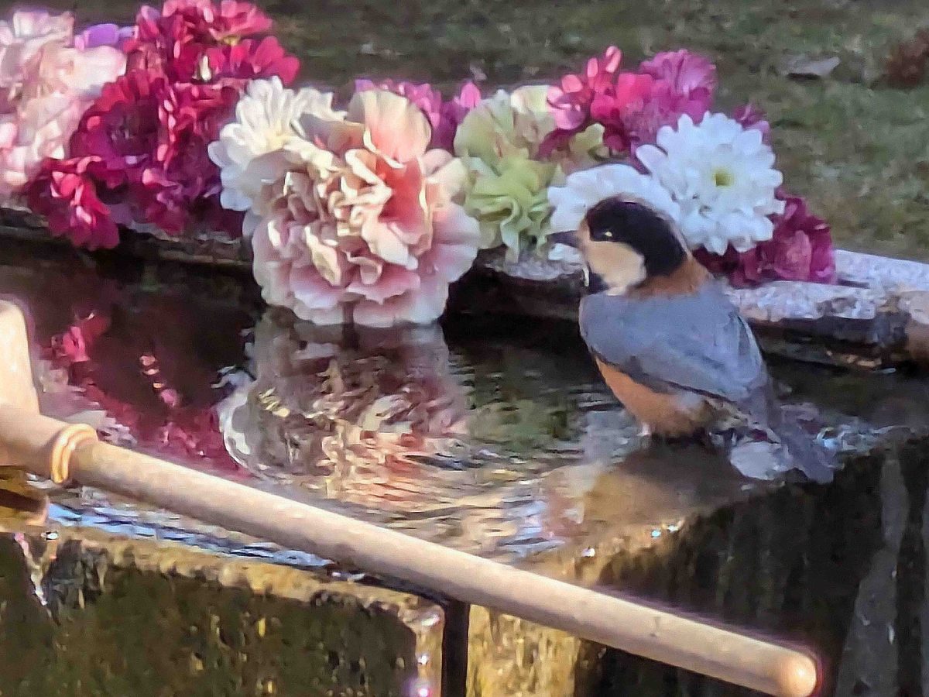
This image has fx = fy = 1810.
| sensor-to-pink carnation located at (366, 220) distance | 26.0 inches |
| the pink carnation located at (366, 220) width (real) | 3.0 inches |
